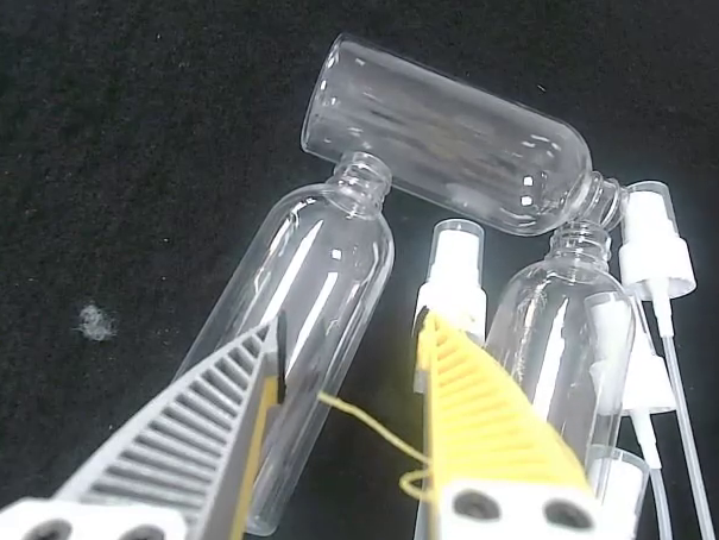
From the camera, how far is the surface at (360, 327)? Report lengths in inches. Somewhere near 6.5 in.
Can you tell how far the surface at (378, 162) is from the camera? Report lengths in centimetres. Looks like 17.1 cm.
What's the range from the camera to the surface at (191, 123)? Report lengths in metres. Looks like 0.197 m.
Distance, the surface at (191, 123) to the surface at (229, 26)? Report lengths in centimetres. I'd say 4.8 cm.
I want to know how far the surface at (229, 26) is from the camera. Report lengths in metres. 0.214 m or so.
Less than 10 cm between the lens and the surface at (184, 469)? Yes
